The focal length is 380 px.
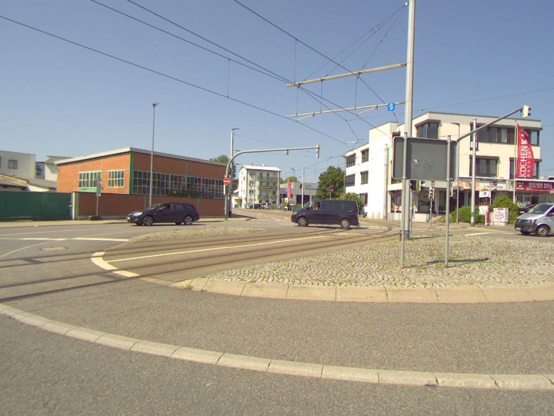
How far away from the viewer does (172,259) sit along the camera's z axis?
9.84m

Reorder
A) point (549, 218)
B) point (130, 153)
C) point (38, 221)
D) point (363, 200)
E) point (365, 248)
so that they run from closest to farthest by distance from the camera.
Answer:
point (365, 248)
point (549, 218)
point (38, 221)
point (130, 153)
point (363, 200)

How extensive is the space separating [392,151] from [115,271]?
6.27 meters

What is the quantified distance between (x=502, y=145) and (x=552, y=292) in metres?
42.0

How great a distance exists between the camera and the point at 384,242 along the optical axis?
1323 cm

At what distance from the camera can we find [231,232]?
1766cm

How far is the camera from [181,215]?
2520 cm

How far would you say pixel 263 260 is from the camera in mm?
9739

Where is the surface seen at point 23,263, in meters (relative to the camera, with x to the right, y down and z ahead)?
(-5.66, 1.19, 8.56)

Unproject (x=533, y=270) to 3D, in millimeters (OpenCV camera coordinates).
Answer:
(5003, 1162, 7159)

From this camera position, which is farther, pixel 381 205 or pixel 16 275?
pixel 381 205

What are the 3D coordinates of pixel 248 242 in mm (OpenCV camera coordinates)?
(-1061, 1220, 13848)

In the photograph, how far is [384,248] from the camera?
36.8ft

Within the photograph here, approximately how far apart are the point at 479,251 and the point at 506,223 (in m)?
22.6

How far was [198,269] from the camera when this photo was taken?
8351mm

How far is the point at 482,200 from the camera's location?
109 ft

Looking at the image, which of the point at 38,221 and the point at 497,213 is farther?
the point at 497,213

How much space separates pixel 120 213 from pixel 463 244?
25509mm

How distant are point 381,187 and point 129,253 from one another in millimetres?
40995

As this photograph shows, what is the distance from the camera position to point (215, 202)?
38.3 m

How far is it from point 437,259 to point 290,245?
583 cm

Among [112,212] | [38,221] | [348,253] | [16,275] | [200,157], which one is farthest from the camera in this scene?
[200,157]
